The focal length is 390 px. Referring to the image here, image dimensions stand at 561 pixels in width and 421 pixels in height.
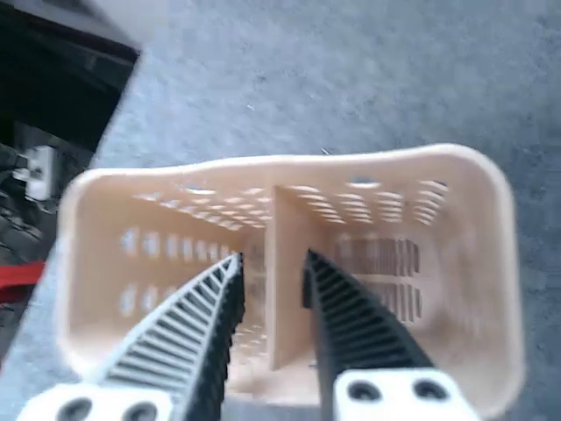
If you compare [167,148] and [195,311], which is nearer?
[195,311]

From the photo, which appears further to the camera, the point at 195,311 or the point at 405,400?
the point at 195,311

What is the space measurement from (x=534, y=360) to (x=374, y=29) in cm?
24.9

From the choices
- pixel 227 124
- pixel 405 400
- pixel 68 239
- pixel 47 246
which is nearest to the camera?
pixel 405 400

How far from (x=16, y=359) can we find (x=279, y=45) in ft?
1.109

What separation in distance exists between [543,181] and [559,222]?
2.8 centimetres

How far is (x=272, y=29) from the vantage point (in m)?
0.322

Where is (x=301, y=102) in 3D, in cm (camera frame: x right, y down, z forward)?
(1.7, -8.5, 30.5)

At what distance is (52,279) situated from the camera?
0.336m

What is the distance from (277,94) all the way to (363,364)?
0.258m

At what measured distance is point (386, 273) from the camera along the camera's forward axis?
0.245 m

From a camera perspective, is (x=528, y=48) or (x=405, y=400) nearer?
(x=405, y=400)

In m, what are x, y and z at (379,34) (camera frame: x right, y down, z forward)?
(0.074, -0.133, 0.298)

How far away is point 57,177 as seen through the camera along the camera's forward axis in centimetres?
115.4

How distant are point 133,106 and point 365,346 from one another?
0.316 m

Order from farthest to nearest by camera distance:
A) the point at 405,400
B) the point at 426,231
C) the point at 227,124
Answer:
the point at 227,124 → the point at 426,231 → the point at 405,400

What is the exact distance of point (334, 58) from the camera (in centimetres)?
30.5

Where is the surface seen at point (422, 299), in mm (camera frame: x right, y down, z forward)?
(85, 52, 236)

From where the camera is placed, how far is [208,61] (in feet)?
1.088

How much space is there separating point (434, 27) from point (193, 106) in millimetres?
193

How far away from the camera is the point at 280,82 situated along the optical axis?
313 millimetres

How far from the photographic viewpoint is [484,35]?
27.8 cm

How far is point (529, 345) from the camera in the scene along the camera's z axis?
24.0 centimetres
